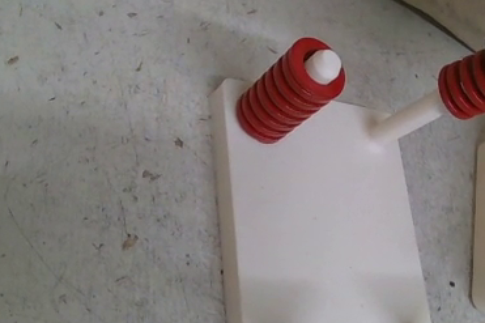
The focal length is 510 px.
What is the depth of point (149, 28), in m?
0.257
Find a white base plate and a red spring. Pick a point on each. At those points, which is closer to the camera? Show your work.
White base plate: at (319, 241), depth ≈ 25.8 cm
Red spring: at (284, 97), depth ≈ 22.2 cm
Compare the depths: 22.2 < 25.8
Closer to the camera: red spring
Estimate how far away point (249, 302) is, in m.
0.225
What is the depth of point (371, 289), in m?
0.267
